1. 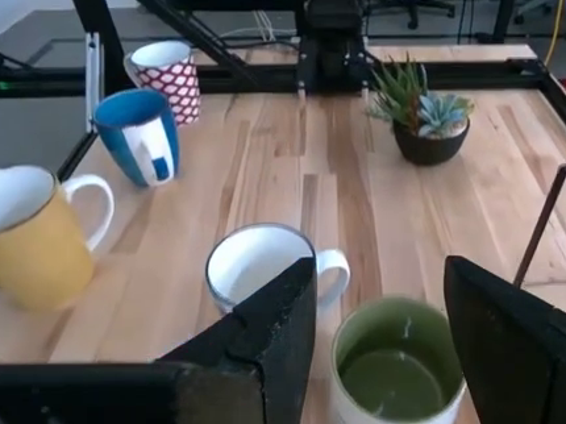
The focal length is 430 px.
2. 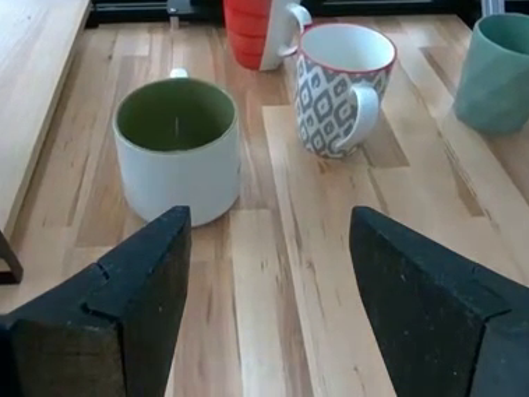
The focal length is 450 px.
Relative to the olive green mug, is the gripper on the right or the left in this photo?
left
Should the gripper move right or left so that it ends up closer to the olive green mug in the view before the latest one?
right
